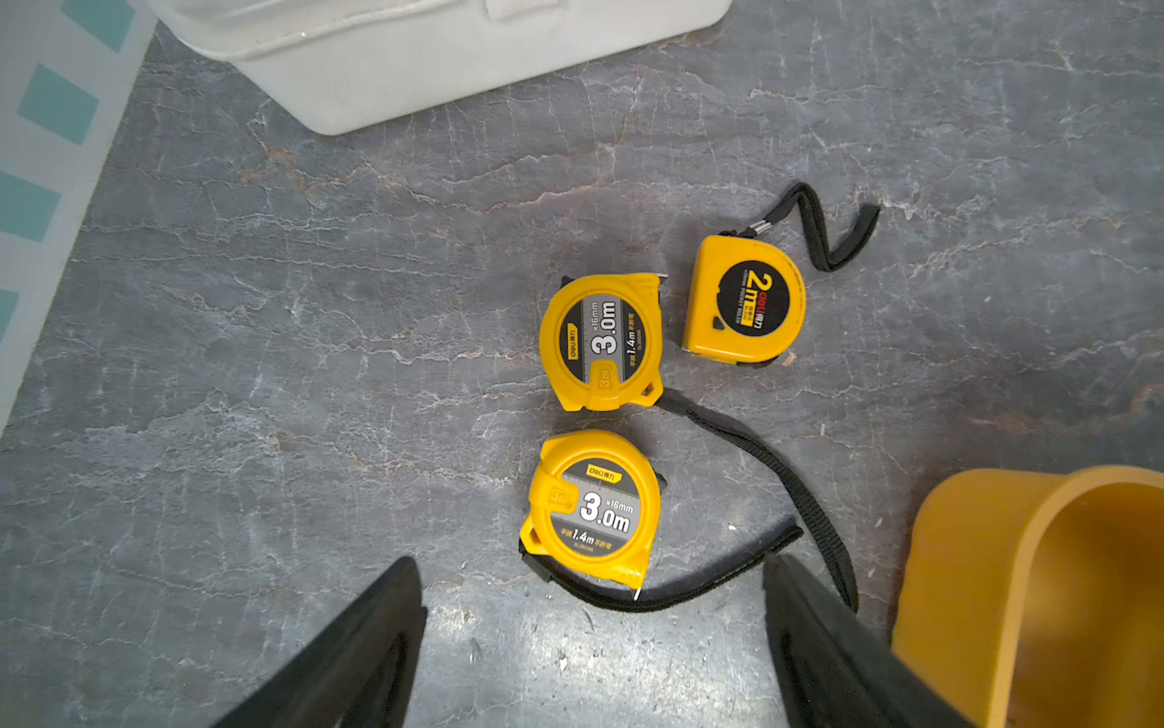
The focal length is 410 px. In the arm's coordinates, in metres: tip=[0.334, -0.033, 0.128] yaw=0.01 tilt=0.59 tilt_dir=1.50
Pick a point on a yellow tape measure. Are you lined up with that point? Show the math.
Yellow tape measure: pixel (592, 522)
Going straight down, the gripper lands at: (578, 500)
Offset right in the picture ≈ 0.005 m
Offset up in the picture ≈ -0.009 m
Picture right, in the arm's axes = (cos(yaw), sin(yaw)) = (cos(0.01), sin(0.01)) = (1.000, 0.010)
Picture up, in the arm's axes = (-sin(yaw), cos(yaw)) = (-0.010, 1.000)
Move = offset right × picture right + offset up × picture up = 0.005 × (1.000, 0.010) + (-0.009) × (-0.010, 1.000) = (0.005, -0.009) m
Target = tip + move = (0.334, -0.033) + (0.005, -0.009) = (0.339, -0.042) m
Length of the move = √(0.005² + (-0.009)²) = 0.010 m
Lined up (within 0.02 m)? 0.010 < 0.02, so yes
